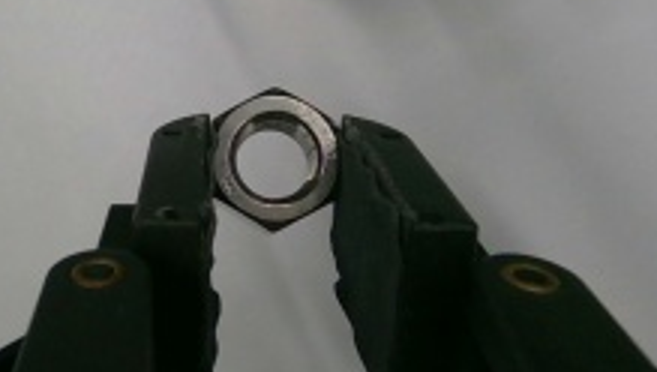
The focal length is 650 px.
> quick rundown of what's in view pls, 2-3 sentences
A dark two-jaw gripper reaches in from the bottom and has a silver hex nut between its tips, with the hole facing the camera. Each finger has a brass-coloured ring near the bottom of the frame. The background is a plain pale grey surface with nothing else on it.
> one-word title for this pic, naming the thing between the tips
Nut
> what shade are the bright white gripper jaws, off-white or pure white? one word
Black
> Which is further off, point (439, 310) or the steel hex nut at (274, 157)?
The steel hex nut at (274, 157).
